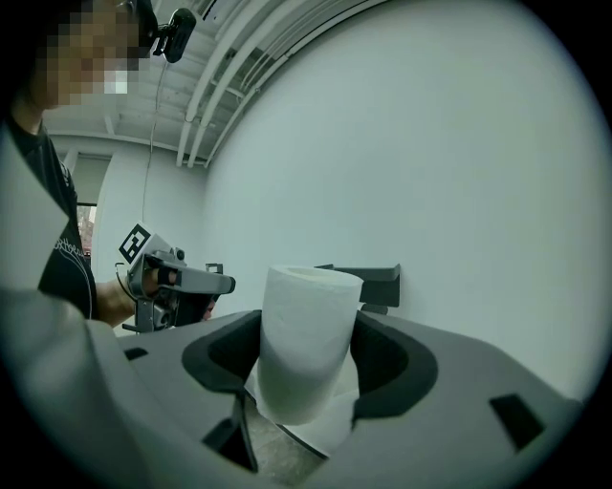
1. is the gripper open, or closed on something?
closed on something
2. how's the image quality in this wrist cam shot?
It's a bit soft with fisheye distortion and dark corners, but bright enough to see things.
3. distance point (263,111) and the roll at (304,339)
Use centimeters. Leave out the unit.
128.6
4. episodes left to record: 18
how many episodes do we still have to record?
18 episodes
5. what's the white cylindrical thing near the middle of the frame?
a roll of paper
